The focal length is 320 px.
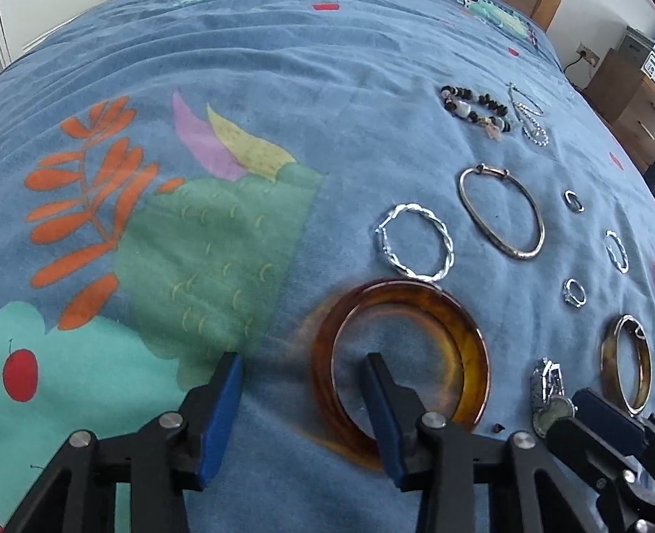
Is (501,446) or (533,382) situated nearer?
(501,446)

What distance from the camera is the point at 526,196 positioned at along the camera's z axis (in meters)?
0.186

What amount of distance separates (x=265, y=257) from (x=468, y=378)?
9.8 cm

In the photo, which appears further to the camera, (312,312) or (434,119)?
(434,119)

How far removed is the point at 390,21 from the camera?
321 mm

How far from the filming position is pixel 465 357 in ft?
0.400

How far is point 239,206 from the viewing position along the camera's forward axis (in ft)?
0.426

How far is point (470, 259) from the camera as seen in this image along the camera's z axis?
0.480 ft

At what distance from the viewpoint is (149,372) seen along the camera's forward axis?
0.303ft

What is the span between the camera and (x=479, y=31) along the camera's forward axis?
0.541 meters

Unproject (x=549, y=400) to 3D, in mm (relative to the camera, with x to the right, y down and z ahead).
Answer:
(112, 65, 118)

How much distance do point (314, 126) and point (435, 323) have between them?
0.120m

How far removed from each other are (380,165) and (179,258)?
4.31 inches

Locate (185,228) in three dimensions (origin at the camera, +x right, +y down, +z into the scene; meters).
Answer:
(-0.058, -0.016, 0.121)

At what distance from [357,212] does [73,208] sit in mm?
137

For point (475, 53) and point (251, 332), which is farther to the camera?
point (475, 53)

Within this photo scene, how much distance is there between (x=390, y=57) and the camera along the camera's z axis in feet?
0.786
